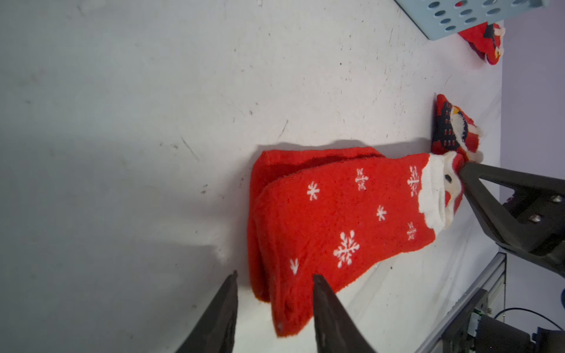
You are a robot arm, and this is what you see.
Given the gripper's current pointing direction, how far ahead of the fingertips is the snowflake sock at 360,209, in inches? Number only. 2
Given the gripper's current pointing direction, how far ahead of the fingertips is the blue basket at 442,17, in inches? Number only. 7
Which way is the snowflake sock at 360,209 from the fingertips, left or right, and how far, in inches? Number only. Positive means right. +2
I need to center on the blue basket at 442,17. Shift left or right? right
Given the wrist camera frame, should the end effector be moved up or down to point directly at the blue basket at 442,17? up
